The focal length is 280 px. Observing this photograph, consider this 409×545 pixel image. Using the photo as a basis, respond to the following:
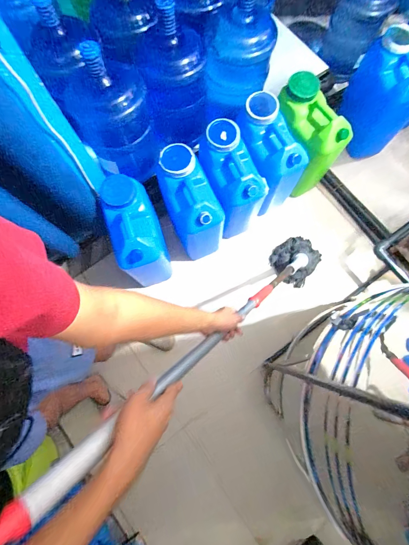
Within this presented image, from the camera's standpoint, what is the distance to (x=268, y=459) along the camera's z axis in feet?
3.703

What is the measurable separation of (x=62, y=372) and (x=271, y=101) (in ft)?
3.399

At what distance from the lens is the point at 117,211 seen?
0.921 meters

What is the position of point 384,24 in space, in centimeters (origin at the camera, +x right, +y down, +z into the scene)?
(76.1, -105.2, 117.0)

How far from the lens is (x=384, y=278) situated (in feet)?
4.000

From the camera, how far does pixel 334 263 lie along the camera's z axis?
4.170 ft

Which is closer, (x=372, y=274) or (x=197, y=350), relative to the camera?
(x=197, y=350)

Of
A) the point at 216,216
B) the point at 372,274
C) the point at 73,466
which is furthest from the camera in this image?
the point at 372,274

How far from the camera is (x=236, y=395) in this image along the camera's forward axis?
118.4cm

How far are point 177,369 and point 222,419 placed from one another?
36.96 inches

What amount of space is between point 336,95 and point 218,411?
1577 mm

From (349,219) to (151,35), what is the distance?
3.503 feet

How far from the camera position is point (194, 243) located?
41.91 inches

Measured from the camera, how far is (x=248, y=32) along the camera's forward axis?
87.9 centimetres

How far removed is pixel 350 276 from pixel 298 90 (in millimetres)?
790

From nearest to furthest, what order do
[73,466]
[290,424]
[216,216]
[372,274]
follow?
[73,466] → [216,216] → [290,424] → [372,274]

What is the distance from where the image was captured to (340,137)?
96.3 centimetres

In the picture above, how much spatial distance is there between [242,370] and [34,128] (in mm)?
1108

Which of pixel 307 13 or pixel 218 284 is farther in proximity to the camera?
pixel 307 13

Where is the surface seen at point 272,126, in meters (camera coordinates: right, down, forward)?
(0.244, -0.527, 0.994)

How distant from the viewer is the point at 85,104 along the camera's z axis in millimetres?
882

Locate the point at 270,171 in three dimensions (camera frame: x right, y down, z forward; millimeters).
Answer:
(243, -372, 1012)

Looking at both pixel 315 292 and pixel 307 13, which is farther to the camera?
pixel 307 13
